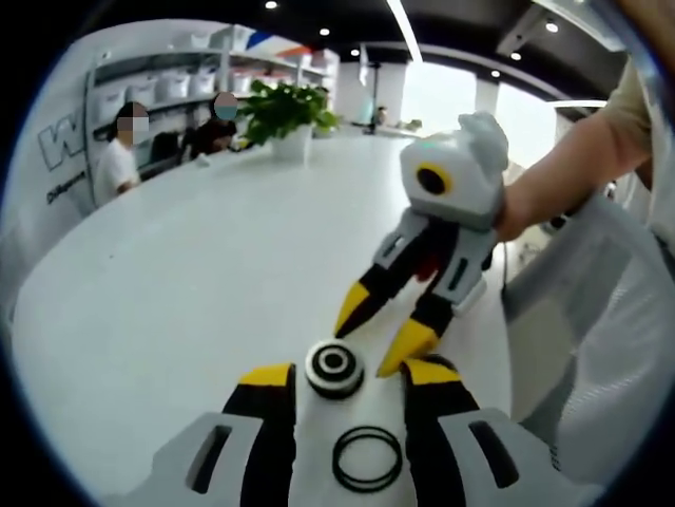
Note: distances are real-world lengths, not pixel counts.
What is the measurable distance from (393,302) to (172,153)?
2253 mm

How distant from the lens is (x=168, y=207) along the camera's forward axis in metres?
0.402

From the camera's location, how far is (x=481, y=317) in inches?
8.10

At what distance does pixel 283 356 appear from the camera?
16.5 centimetres

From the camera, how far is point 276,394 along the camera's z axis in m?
0.077

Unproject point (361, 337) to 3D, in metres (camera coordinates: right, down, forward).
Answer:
(0.014, 0.068, 0.186)

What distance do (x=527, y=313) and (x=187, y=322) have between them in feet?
1.266

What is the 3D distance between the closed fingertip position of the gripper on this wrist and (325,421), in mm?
57

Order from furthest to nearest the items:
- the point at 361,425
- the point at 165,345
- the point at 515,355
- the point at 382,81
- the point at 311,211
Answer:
1. the point at 382,81
2. the point at 311,211
3. the point at 515,355
4. the point at 165,345
5. the point at 361,425

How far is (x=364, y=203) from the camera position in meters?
0.424

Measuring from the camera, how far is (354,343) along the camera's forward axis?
180 millimetres

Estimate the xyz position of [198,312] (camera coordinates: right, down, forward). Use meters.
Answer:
(-0.149, 0.054, 0.190)

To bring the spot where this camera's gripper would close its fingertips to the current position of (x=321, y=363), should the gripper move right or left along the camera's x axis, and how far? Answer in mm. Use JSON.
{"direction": "left", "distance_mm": 20}

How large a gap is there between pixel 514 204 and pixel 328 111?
0.723m

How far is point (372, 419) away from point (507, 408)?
0.121 metres

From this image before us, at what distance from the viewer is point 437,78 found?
3523mm

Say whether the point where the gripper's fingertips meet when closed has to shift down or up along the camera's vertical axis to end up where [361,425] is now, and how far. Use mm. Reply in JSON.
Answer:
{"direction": "down", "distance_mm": 56}

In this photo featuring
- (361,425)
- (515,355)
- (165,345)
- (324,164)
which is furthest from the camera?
(324,164)

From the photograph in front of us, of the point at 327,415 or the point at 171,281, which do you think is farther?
the point at 171,281

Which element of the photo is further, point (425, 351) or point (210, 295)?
point (210, 295)

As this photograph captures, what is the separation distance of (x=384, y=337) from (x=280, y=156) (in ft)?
2.430

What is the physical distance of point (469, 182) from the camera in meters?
0.122

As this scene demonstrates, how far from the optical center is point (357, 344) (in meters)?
0.180

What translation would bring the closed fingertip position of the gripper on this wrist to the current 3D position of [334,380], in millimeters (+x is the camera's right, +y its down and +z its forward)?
(-10, 23, 19)

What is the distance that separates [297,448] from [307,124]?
0.805m

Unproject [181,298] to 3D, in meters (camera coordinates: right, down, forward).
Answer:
(-0.182, 0.044, 0.200)
